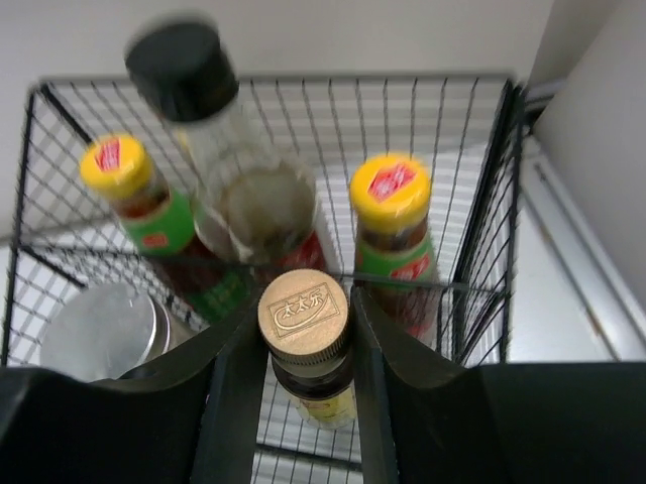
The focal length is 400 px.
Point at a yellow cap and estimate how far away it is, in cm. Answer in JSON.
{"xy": [391, 184], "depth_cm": 16.0}
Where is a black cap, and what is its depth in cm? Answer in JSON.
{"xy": [180, 70], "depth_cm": 11.9}
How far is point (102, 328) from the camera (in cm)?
18.8
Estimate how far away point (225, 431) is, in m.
0.084
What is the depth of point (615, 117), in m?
0.379
